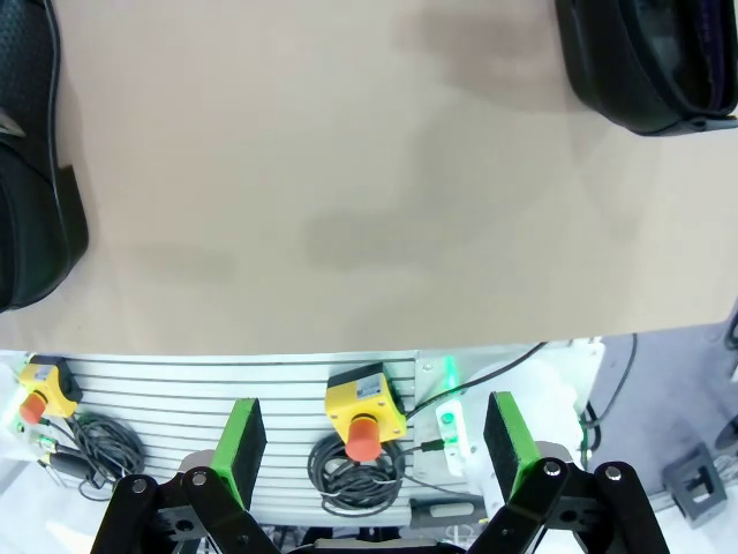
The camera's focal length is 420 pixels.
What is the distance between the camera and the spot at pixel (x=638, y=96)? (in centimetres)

Approx. 14.7 cm.

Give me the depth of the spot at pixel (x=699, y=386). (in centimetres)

Approx. 157.1 cm.

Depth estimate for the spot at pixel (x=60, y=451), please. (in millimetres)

Approx. 560 mm.

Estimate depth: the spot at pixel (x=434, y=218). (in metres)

Approx. 0.254 m.

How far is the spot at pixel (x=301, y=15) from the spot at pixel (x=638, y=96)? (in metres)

Approx. 0.175 m.

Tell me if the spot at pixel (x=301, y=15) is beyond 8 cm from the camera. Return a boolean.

True

